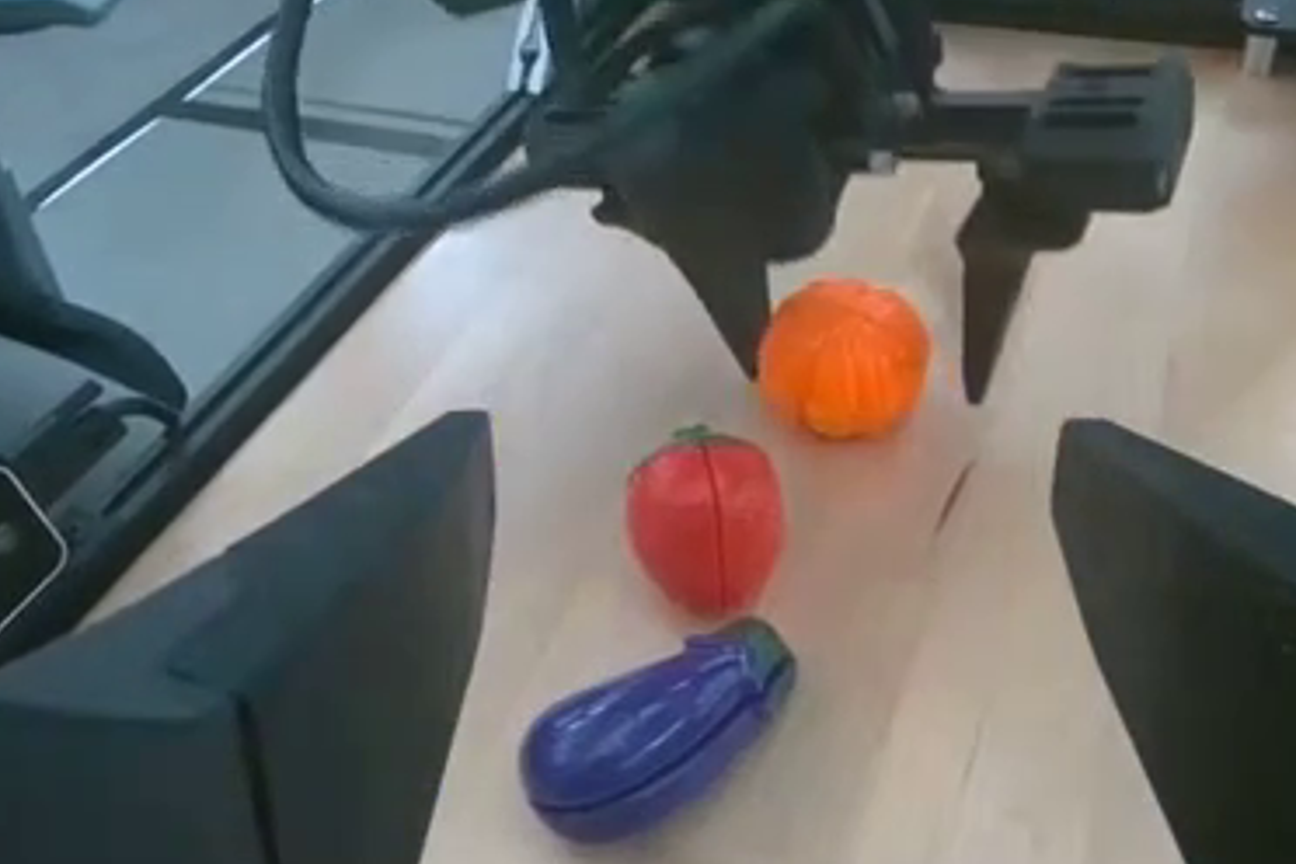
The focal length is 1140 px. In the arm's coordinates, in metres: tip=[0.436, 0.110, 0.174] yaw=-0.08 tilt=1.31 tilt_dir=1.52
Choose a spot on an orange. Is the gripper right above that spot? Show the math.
Orange: pixel (844, 357)
Spot straight below the gripper: below the picture
Gap right in the picture ≈ 0.028 m
Gap up in the picture ≈ 0.191 m
Picture right, in the arm's axes = (cos(yaw), sin(yaw)) = (cos(-0.08), sin(-0.08)) = (0.997, -0.080)
Picture up, in the arm's axes = (-sin(yaw), cos(yaw)) = (0.080, 0.997)
Move = gap right · picture right + gap up · picture up = 0.028 · (0.997, -0.080) + 0.191 · (0.080, 0.997) = (0.043, 0.188) m
Target = tip + move = (0.436, 0.110) + (0.043, 0.188) = (0.479, 0.298) m
Length of the move = √(0.043² + 0.188²) = 0.193 m
Lined up (within 0.02 m)? 0.193 ≥ 0.02, so no
